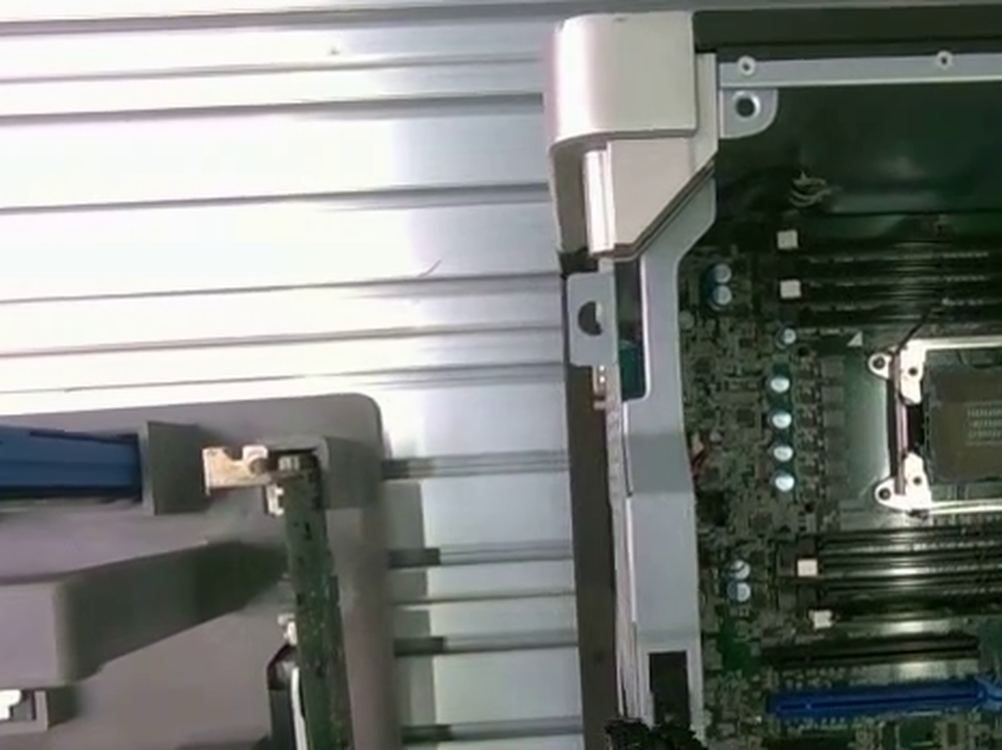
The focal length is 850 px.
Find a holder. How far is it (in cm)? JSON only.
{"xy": [121, 613], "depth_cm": 25.8}
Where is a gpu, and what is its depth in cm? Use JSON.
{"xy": [315, 632], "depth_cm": 30.6}
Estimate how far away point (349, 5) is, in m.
0.365
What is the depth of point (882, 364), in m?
0.359
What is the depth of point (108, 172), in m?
0.365
